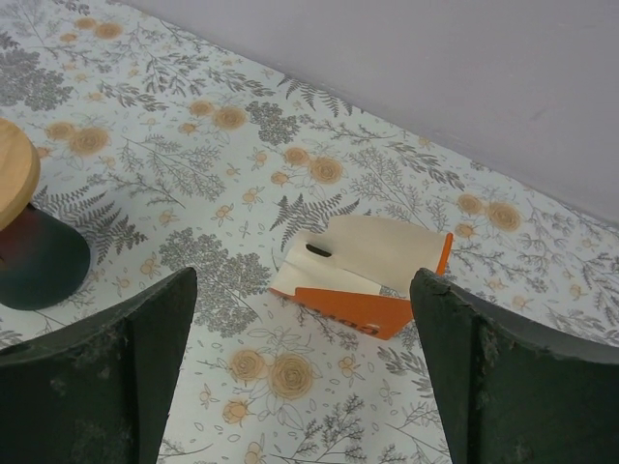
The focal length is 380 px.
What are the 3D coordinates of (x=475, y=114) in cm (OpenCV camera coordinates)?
(20.0, -14.2, 45.0)

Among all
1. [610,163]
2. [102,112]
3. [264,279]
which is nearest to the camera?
[264,279]

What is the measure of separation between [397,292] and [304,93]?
30.4cm

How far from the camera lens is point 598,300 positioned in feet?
1.303

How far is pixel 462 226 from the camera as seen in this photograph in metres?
0.431

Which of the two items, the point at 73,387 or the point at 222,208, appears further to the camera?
the point at 222,208

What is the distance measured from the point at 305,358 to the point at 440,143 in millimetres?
324

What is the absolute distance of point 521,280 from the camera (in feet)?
1.320

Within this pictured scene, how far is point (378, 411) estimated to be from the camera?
33.0cm

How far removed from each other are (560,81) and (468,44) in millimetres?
99

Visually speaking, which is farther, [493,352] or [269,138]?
[269,138]

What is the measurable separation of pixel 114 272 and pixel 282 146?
9.40 inches

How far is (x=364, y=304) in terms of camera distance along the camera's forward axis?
0.272 m

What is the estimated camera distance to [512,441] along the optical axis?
3.10 inches

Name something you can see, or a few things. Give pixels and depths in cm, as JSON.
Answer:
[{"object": "orange-and-white box", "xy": [363, 275], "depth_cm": 38.4}]

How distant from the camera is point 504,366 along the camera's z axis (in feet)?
0.266

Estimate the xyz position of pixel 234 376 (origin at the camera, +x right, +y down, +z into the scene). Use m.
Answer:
(-0.065, 0.128, 0.337)

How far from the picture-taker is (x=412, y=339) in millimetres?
363
